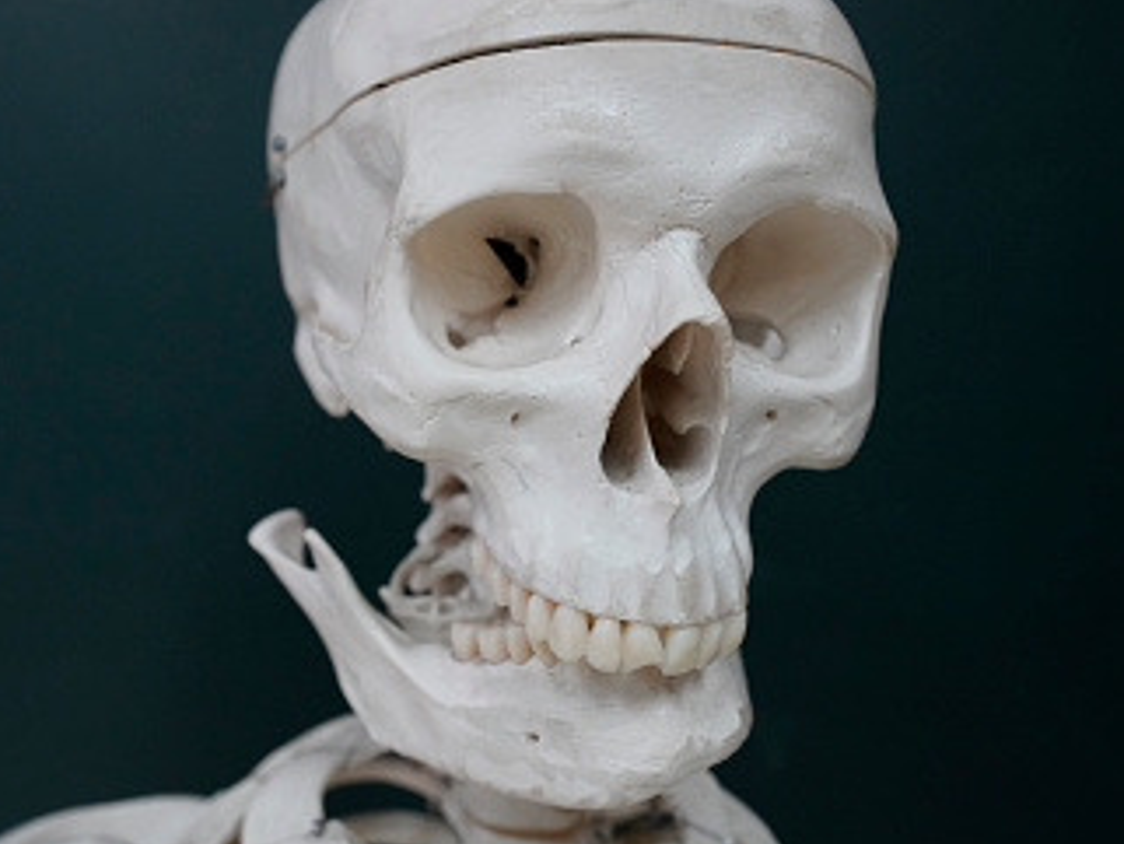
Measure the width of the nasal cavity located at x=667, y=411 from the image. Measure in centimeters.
Around 2.2 centimeters
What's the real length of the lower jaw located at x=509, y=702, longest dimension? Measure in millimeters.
Around 118 millimeters
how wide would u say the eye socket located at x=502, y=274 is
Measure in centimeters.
Around 4.0 centimeters
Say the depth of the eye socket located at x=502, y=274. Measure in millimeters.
Around 461 millimeters
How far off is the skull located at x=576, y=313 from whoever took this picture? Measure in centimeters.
Around 43.3 centimeters
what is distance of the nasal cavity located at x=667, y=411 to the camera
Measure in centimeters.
Around 43.6 centimeters
